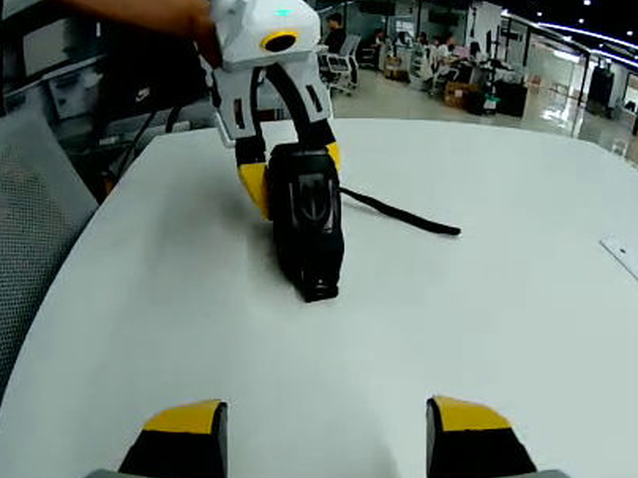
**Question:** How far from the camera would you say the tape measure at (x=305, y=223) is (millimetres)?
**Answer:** 217mm

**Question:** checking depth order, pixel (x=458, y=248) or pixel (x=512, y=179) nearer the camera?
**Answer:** pixel (x=458, y=248)

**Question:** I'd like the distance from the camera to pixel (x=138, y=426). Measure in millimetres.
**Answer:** 141mm

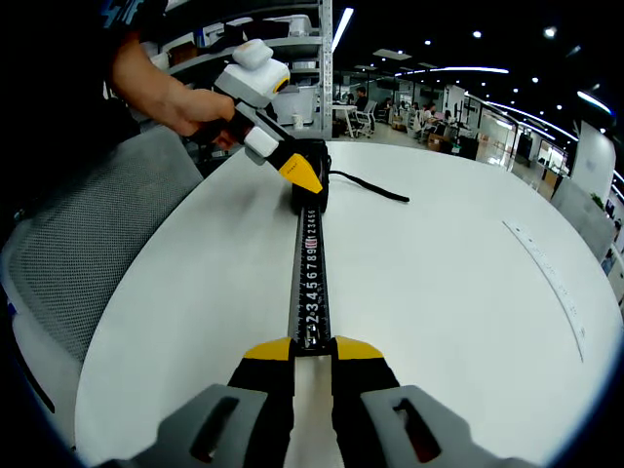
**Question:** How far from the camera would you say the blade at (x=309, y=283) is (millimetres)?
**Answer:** 155mm

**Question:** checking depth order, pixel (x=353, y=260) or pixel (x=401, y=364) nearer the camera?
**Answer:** pixel (x=401, y=364)

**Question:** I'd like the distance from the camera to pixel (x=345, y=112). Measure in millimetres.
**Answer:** 3414mm

